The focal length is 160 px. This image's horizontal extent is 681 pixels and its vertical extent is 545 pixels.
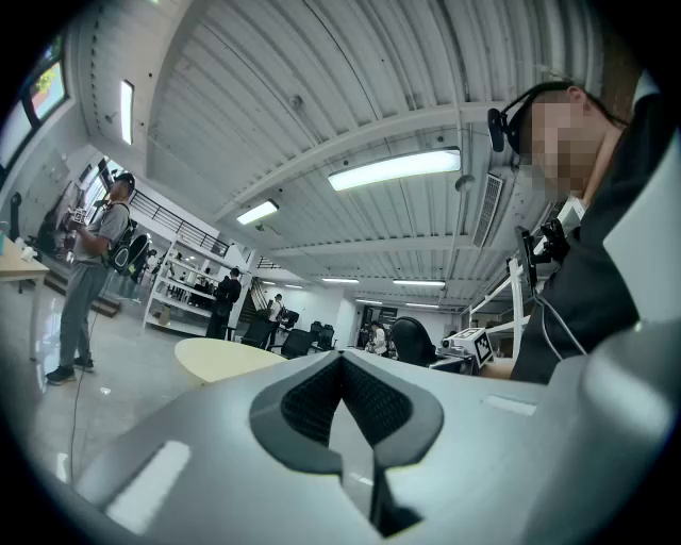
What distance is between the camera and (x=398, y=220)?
2.396 meters

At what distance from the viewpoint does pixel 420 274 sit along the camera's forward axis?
395.7 cm

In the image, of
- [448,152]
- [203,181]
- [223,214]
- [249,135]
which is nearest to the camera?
[448,152]

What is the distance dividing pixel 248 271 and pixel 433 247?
4.334 meters

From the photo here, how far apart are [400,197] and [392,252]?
5.137 feet

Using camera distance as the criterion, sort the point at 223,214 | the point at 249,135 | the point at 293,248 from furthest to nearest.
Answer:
1. the point at 293,248
2. the point at 223,214
3. the point at 249,135

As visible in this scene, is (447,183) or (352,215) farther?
(352,215)

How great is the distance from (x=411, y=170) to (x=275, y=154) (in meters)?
1.617

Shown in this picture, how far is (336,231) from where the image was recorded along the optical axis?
3.106 meters

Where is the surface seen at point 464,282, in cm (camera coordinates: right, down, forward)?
(333.1, 26.1, 364.5)

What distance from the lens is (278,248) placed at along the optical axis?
4.596m

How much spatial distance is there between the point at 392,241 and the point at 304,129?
2203 mm

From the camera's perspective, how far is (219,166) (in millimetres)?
1875

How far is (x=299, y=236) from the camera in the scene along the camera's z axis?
144.06 inches

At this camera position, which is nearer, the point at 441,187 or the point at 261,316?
the point at 441,187

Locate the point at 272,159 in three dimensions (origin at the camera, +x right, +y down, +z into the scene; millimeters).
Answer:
(-853, -1465, 1726)

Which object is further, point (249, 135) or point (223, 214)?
point (223, 214)

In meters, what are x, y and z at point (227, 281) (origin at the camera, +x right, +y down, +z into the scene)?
(-2.218, 0.173, 2.803)

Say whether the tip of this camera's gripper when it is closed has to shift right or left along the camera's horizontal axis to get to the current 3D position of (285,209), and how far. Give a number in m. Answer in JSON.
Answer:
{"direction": "left", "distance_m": 0.993}

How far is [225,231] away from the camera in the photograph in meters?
3.649

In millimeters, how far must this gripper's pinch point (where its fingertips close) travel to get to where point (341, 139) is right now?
1724

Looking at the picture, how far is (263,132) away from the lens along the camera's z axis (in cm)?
137.3

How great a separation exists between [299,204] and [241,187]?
1069 mm

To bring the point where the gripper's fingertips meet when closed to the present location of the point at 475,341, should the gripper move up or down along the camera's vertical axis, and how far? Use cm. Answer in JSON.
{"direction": "down", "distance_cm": 8.5}

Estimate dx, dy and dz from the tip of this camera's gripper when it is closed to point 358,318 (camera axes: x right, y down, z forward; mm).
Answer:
(706, 1708, 5869)

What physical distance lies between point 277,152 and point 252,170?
0.576 m

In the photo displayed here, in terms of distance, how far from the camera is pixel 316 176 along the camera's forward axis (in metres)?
1.923
